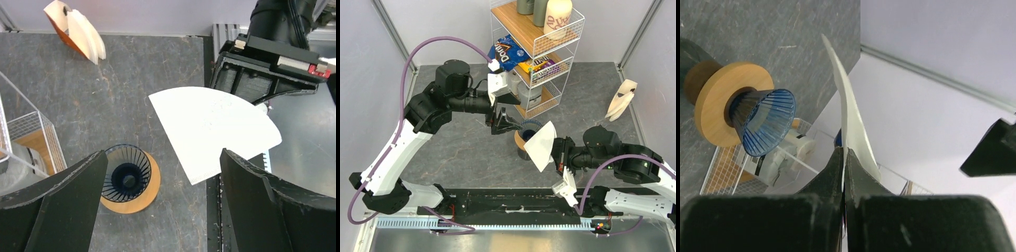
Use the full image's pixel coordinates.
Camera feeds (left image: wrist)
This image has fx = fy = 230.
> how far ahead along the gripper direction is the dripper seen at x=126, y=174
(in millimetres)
Approx. 127 mm.
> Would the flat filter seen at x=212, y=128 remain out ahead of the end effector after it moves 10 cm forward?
No
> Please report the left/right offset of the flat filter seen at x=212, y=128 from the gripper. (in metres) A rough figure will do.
It's 0.05 m right.
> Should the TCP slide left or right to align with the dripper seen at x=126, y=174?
Left, I think.
